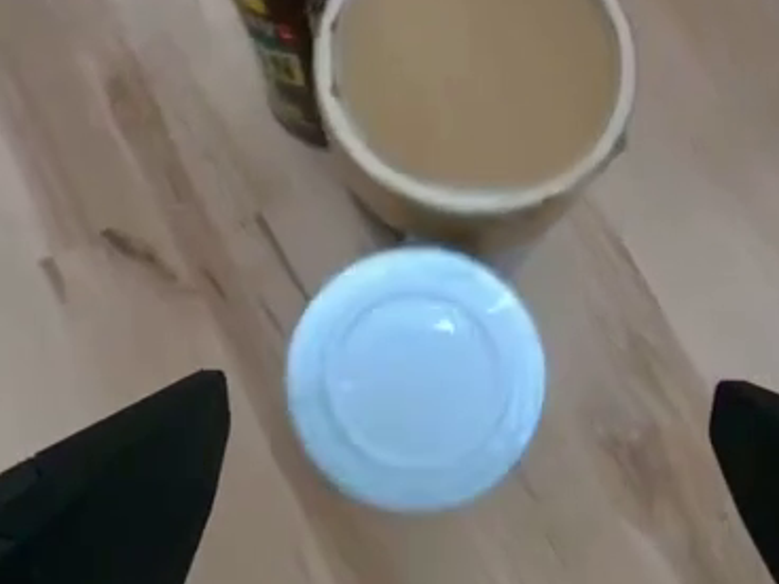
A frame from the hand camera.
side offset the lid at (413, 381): left: 1 cm
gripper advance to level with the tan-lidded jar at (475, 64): 4 cm
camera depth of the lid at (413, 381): 12 cm
